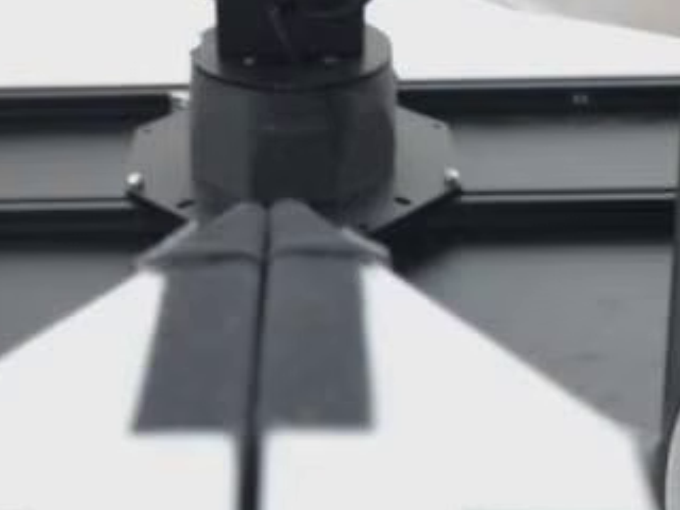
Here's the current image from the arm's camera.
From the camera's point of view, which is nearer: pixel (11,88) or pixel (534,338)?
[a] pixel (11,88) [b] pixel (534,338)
[b] pixel (534,338)
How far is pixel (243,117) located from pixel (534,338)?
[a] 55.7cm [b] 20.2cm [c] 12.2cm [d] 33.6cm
[b] 20.2cm
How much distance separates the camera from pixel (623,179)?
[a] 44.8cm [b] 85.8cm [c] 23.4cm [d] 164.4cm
[b] 85.8cm
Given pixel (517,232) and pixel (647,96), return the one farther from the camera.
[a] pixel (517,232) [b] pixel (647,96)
[b] pixel (647,96)
